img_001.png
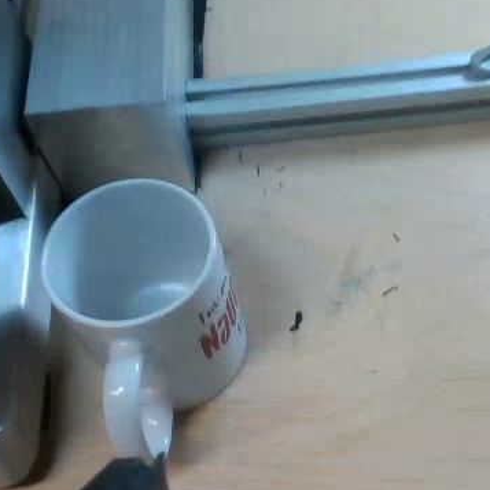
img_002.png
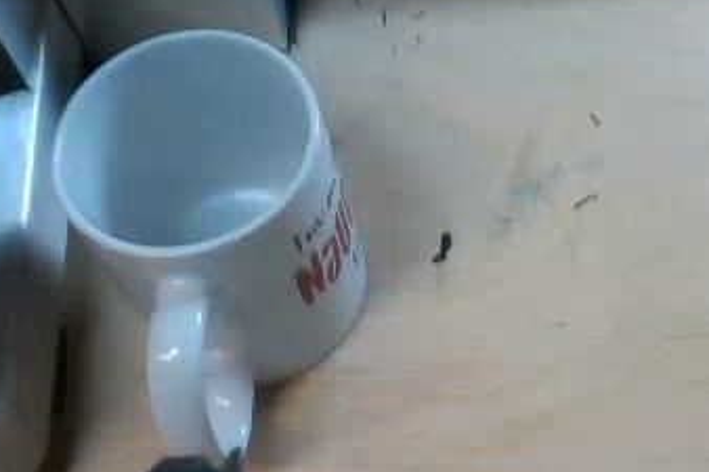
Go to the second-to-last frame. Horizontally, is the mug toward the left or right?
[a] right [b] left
[b] left
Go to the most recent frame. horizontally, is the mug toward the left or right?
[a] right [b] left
[b] left
